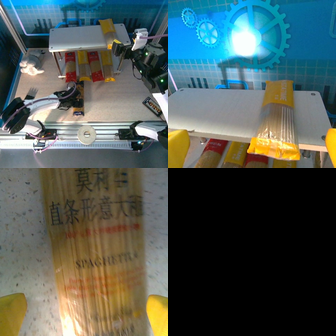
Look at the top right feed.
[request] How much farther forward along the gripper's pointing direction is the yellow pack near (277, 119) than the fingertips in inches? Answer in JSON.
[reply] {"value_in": 6.3}
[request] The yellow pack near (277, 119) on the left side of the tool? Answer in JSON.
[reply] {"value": false}
